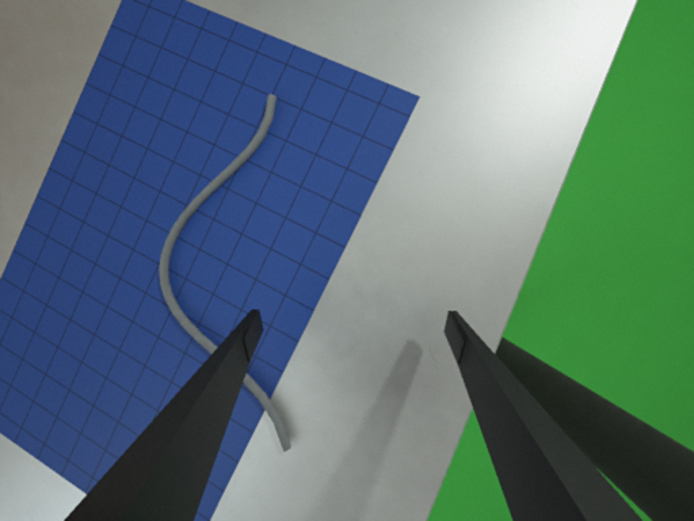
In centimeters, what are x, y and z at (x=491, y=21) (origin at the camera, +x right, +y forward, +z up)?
(9.2, 17.1, 15.2)

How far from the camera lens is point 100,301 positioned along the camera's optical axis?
20.2 cm

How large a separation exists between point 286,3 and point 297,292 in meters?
0.202

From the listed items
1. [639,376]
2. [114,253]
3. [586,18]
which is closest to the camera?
[586,18]

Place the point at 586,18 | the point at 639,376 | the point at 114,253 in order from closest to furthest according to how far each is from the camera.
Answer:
the point at 586,18 < the point at 114,253 < the point at 639,376

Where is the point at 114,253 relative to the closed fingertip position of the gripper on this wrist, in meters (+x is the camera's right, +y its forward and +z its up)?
(-0.177, 0.046, 0.040)

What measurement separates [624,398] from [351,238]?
1.297 meters

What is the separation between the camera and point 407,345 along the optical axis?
175 millimetres

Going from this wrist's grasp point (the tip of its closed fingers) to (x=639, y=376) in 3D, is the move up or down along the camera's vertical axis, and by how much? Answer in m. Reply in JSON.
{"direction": "down", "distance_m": 0.360}

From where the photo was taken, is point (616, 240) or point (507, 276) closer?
point (507, 276)

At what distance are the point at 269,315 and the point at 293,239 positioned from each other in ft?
0.181

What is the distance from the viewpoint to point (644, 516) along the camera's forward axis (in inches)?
35.84

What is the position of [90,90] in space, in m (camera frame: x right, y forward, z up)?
(-0.196, 0.206, 0.130)

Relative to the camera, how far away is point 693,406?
0.897m

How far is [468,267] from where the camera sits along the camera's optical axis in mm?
171

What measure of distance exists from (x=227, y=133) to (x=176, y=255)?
0.095m

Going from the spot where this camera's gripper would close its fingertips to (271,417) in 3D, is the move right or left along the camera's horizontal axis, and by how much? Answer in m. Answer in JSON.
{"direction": "left", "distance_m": 0.053}

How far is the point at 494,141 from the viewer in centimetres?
17.0

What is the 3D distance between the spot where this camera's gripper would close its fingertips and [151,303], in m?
0.153

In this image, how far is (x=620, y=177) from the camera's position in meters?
0.932

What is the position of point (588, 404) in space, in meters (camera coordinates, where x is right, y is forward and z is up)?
(0.361, 0.401, -0.215)

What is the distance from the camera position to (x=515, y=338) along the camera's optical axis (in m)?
0.968

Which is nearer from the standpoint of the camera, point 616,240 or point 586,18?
point 586,18

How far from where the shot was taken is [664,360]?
909mm

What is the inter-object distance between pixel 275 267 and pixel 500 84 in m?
0.187

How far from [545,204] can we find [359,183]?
0.380 feet
